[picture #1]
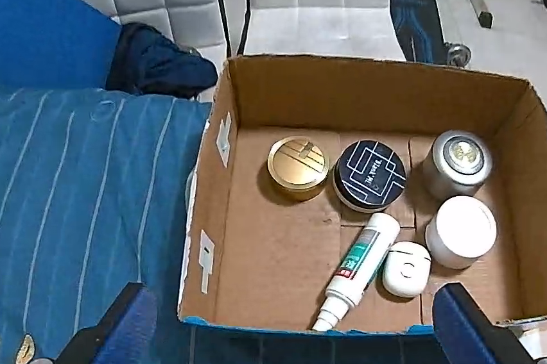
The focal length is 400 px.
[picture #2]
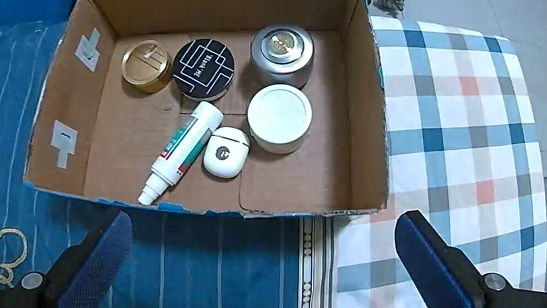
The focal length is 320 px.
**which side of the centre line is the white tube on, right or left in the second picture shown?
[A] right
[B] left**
B

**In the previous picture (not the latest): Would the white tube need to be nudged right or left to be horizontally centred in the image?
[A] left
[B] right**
A

